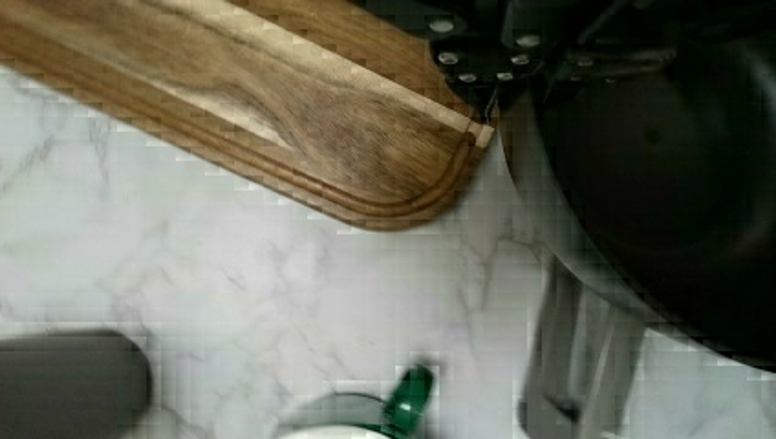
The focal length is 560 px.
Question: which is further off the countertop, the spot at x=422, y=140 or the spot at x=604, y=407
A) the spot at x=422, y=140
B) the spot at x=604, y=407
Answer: B) the spot at x=604, y=407

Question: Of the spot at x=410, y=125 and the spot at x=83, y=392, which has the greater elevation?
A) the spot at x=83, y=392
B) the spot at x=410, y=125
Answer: A) the spot at x=83, y=392

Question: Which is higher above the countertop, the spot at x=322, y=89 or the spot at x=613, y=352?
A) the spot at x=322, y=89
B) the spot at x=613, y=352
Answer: B) the spot at x=613, y=352

